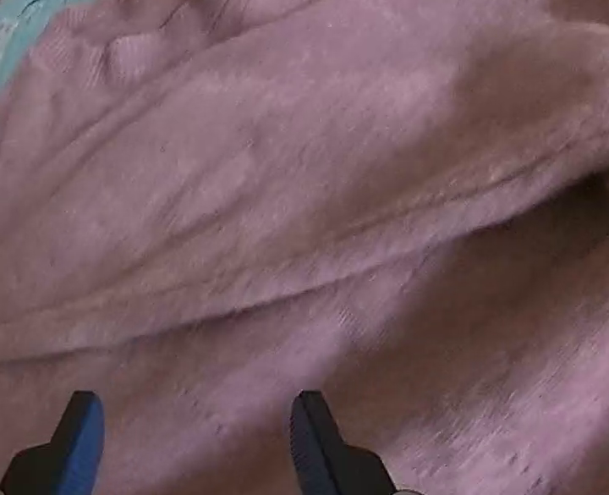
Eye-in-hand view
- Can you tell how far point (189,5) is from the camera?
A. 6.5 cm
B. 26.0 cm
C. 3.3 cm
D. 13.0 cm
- B. 26.0 cm
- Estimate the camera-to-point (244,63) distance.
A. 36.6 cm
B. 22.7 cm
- B. 22.7 cm
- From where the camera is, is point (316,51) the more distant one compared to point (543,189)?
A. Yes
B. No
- A. Yes
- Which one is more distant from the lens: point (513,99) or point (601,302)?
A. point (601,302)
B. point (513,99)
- B. point (513,99)
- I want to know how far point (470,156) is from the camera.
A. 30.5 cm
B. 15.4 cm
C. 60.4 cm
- B. 15.4 cm
